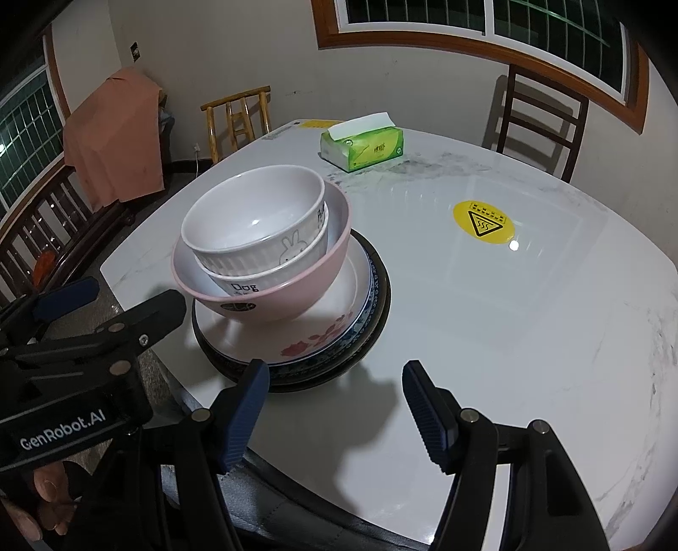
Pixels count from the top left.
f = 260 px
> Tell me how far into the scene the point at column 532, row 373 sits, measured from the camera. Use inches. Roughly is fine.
7 inches
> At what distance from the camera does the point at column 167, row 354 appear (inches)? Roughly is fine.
10 inches
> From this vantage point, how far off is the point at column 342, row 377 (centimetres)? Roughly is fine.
22 centimetres
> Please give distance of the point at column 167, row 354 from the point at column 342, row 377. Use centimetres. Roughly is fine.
20 centimetres
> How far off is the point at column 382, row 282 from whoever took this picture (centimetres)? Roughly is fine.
24 centimetres
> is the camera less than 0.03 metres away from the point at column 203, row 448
No
